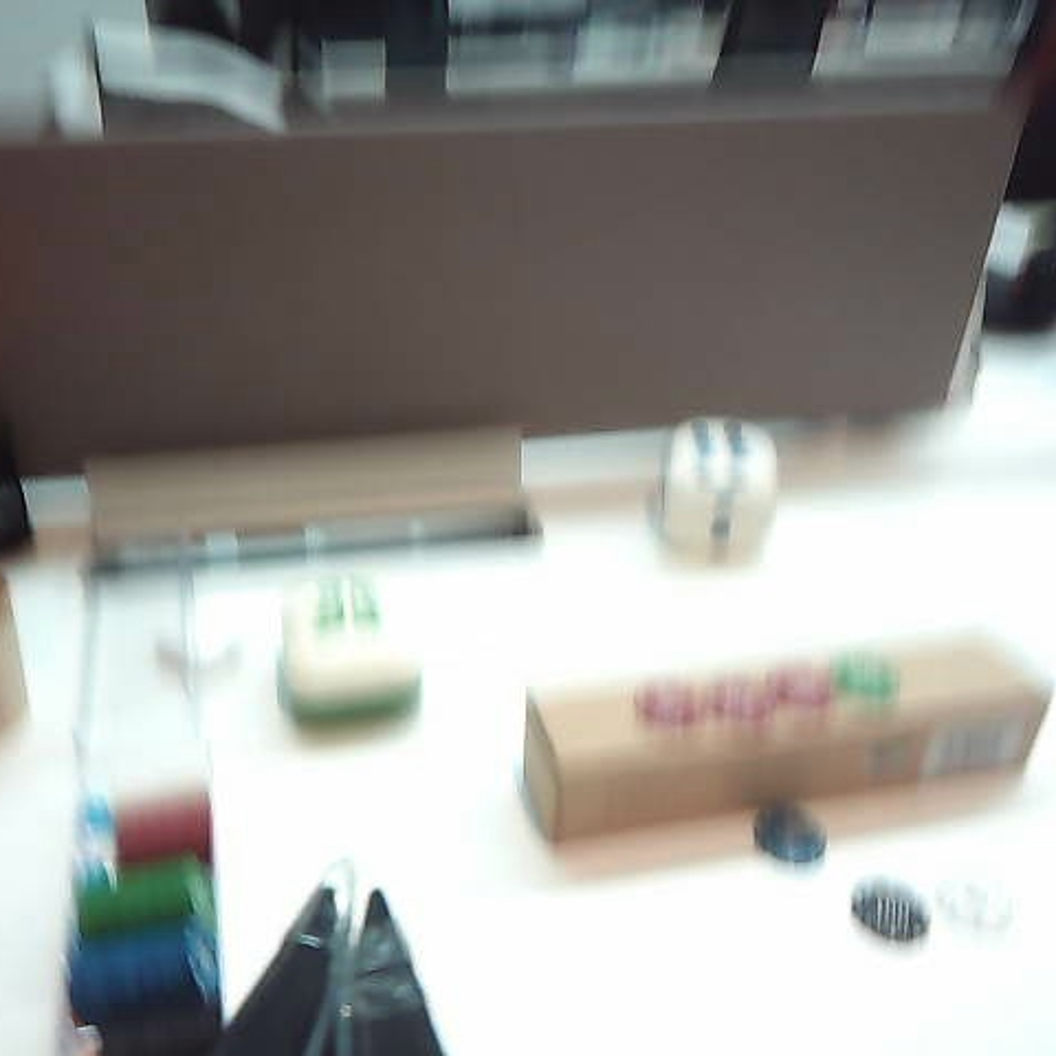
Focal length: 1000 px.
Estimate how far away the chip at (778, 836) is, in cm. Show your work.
Physical span ~ 3.9 cm
Edge pixels: (753, 836), (823, 836)
Span in pixels = 823 - 753 = 70 px
Distance = focal length * physical span / span in pixels = 1000 * 3.9 / 70 = 55.7 cm
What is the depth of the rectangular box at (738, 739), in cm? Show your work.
Physical span ~ 29.9 cm
Edge pixels: (527, 766), (1051, 701)
Span in pixels = sqrt((1051 - 527)**2 + (766 - 701)**2) = 528 px
Distance = focal length * physical span / span in pixels = 1000 * 29.9 / 528 = 56.6 cm
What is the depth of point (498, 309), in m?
0.84
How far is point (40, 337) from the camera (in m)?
0.80
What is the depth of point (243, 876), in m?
0.54
